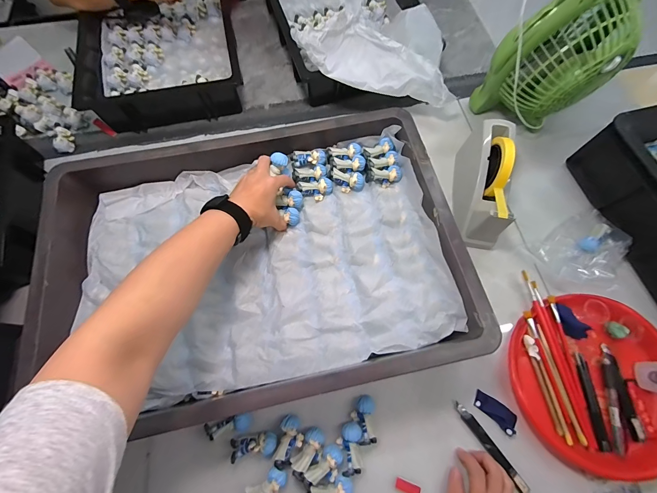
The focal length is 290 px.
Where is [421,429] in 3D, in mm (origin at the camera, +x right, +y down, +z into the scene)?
(143, 280, 442)

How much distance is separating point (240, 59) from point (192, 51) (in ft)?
0.35

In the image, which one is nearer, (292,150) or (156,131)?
(292,150)

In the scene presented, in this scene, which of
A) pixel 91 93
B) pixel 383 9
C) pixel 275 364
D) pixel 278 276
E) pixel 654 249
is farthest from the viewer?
pixel 383 9

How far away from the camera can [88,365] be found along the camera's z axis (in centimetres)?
21.3

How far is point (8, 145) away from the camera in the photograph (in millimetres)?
511

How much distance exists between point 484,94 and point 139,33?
774 mm

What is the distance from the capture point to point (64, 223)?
439 millimetres

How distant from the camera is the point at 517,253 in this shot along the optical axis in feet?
1.76

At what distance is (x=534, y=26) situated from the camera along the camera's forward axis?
17.97 inches

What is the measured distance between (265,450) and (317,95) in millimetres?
665

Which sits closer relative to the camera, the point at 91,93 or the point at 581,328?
the point at 581,328

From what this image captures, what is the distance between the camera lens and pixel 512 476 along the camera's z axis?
409mm

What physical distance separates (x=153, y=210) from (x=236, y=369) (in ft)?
1.00

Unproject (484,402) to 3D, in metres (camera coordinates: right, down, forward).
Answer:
(0.238, 0.237, 0.440)

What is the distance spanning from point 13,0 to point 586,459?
283.3 centimetres

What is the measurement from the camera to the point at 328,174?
0.51m

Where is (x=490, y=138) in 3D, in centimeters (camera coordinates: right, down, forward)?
(28.7, -19.2, 51.3)

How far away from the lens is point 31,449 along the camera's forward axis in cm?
16.5

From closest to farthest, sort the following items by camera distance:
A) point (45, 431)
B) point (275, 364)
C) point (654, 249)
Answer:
point (45, 431) < point (275, 364) < point (654, 249)

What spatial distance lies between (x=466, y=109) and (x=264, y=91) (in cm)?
46.4

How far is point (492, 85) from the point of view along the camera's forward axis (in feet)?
1.85

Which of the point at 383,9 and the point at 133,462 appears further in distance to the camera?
the point at 383,9
